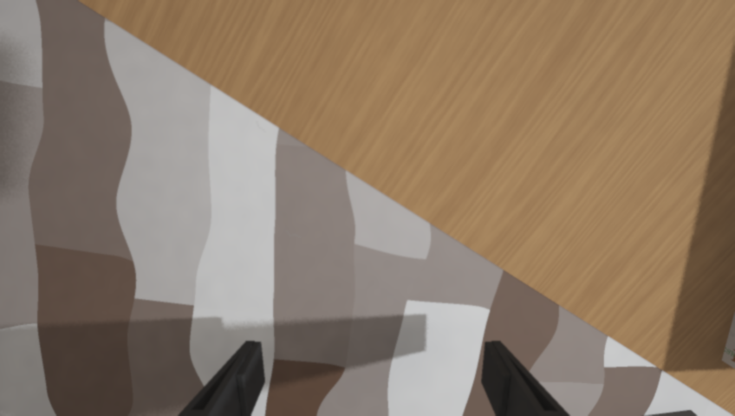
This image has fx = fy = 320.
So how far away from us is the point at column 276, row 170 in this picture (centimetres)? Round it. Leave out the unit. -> 11
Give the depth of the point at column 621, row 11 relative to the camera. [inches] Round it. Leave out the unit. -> 4
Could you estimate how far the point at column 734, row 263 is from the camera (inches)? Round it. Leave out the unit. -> 5
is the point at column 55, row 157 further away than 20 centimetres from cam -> nope
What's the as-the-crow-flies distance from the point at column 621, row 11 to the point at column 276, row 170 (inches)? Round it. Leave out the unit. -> 5
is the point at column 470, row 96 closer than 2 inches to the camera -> nope
